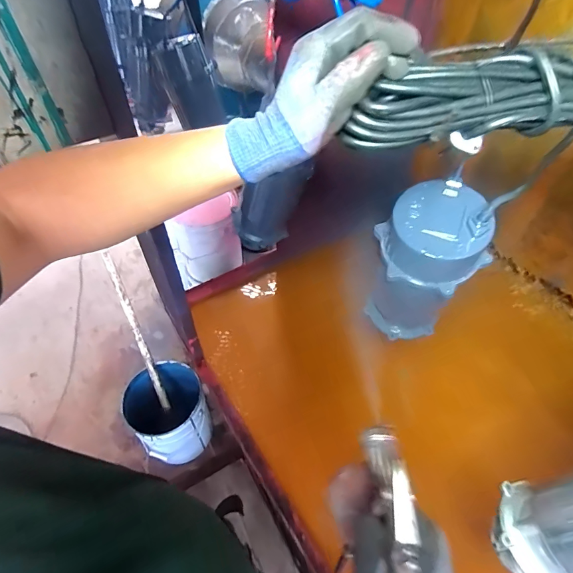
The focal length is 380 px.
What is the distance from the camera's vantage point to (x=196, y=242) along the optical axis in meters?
1.490

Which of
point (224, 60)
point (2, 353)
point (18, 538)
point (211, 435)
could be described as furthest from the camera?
point (224, 60)

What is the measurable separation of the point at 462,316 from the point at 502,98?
1017 millimetres

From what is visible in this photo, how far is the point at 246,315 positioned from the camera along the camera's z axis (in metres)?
1.409

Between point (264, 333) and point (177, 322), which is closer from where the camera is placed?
point (177, 322)

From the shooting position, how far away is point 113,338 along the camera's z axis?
191.5 centimetres

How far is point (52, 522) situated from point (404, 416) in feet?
3.668

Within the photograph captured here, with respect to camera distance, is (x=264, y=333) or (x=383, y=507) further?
(x=264, y=333)

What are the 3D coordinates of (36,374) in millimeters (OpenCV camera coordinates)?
(-1173, 414, 1763)

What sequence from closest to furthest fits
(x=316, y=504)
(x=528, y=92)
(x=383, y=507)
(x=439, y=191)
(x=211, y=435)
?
1. (x=383, y=507)
2. (x=528, y=92)
3. (x=439, y=191)
4. (x=316, y=504)
5. (x=211, y=435)

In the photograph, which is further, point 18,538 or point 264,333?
point 264,333

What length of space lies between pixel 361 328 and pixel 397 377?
0.657 feet

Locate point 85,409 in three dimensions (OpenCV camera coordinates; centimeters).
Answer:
(-90.5, 55.2, 168.9)

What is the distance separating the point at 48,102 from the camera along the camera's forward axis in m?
0.576

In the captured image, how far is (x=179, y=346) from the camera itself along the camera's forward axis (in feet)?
6.090

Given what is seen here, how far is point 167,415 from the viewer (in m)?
1.431

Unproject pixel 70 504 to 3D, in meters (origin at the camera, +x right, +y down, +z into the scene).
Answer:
(-0.155, 0.157, 0.269)

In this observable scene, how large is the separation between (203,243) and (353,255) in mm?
592

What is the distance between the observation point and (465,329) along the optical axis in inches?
47.48

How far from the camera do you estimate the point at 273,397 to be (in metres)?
1.214

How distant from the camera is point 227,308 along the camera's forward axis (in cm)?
142.9

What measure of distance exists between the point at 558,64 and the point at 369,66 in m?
0.177

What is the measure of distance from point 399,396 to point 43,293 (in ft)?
5.864
